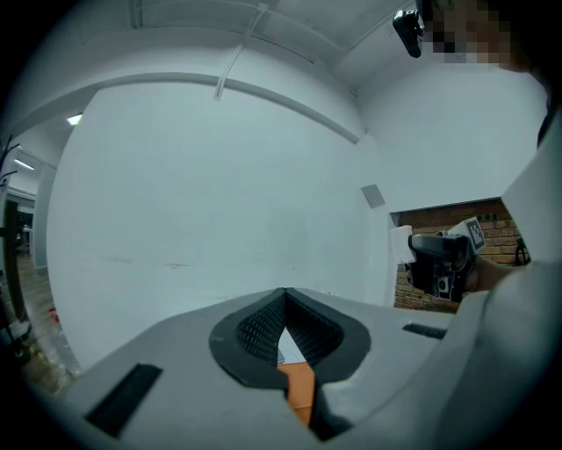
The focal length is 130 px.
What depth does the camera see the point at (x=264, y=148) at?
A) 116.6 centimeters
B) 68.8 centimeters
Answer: B)
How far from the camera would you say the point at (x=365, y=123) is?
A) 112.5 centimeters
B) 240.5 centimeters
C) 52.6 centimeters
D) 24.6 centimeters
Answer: A)
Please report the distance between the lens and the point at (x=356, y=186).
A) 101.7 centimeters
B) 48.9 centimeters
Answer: A)
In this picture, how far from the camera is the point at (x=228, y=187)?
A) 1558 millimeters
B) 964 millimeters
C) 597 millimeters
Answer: C)
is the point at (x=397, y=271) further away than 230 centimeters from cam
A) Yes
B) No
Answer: B)
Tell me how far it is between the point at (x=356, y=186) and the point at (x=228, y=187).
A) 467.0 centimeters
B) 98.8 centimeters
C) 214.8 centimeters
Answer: B)
